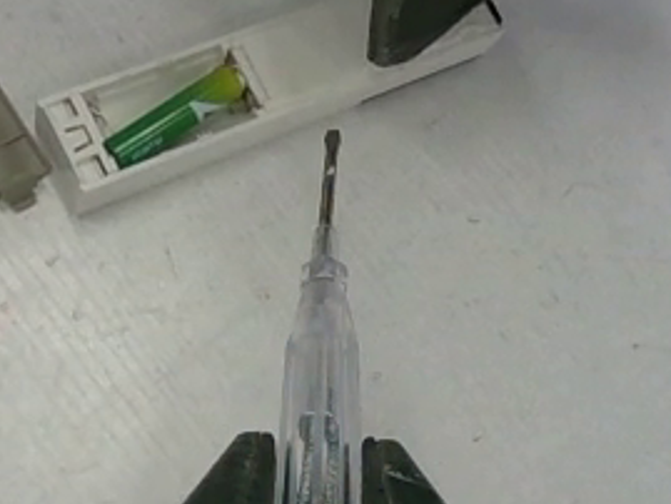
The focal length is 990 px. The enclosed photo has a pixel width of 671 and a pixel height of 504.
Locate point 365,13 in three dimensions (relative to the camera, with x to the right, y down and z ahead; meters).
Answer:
(0.009, -0.074, 0.312)

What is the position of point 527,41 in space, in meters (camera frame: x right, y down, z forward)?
(0.068, -0.074, 0.355)

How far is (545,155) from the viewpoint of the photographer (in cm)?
34.3

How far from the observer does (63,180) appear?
0.281m

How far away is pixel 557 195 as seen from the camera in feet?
1.115

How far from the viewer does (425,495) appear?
0.112m

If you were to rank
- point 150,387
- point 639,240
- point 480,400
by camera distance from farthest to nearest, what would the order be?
point 639,240, point 480,400, point 150,387

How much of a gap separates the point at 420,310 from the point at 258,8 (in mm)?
111

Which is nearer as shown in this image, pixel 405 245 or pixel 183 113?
pixel 183 113

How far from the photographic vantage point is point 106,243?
288mm

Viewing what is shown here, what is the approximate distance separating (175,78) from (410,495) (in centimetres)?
20.5

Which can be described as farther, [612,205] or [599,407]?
[612,205]

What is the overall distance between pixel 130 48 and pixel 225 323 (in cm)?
9.1

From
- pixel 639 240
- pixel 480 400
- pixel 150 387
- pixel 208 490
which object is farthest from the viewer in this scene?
pixel 639 240

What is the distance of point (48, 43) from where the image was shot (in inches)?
11.84

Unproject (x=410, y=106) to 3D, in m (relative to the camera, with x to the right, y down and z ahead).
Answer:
(0.025, -0.048, 0.333)

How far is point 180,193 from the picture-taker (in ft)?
0.982

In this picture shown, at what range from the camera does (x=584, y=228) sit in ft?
1.113

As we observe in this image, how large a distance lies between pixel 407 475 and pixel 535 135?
0.794 ft

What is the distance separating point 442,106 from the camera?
33.6 cm

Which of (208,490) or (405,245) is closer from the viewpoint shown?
(208,490)

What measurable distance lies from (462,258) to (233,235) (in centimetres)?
7.6

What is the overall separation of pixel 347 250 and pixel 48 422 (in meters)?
0.104
